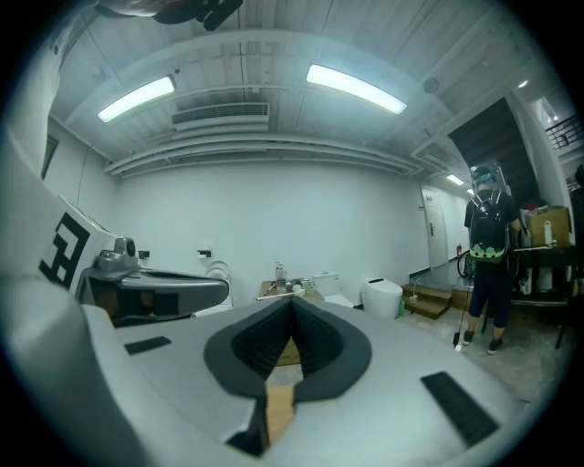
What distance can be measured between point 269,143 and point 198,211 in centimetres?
137.7

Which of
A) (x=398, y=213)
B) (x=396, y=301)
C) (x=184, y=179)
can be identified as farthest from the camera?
(x=398, y=213)

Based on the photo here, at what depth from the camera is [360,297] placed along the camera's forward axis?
191.8 centimetres

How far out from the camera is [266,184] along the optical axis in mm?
1929

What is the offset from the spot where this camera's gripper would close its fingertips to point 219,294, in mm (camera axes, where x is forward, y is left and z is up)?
(14, 65, -9)

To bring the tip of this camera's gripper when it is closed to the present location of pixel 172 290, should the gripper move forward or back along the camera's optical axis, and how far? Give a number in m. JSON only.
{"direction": "back", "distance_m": 0.020}

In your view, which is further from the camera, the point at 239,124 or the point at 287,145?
the point at 287,145

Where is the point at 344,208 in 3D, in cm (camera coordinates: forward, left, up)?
(206.0, -81.9, 35.9)

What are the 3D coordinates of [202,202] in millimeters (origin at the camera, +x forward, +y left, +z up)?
(1765, 1300, 424)

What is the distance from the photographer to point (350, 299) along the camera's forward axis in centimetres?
189.0

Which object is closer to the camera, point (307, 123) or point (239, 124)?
point (239, 124)

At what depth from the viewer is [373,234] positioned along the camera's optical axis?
209.5cm

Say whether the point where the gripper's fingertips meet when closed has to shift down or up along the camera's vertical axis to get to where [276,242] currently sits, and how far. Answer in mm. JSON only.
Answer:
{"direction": "down", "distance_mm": 94}

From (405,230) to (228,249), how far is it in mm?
3134

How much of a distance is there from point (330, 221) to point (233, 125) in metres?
1.861

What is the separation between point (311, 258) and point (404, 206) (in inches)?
88.97

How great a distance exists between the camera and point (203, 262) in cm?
167.4

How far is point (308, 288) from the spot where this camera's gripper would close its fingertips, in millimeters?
1275

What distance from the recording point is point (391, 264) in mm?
2090

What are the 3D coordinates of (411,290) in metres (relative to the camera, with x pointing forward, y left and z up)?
(1.776, -2.016, -0.997)

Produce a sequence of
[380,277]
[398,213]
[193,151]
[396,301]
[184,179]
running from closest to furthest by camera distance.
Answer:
[396,301] → [193,151] → [184,179] → [380,277] → [398,213]

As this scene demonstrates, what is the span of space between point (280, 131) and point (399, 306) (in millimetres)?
3017

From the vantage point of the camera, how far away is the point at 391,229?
218.3 cm

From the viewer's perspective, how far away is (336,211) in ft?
6.659

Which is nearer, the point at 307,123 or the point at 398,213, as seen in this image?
the point at 307,123

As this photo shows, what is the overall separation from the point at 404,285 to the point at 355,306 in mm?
1185

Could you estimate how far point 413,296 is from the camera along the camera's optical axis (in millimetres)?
1580
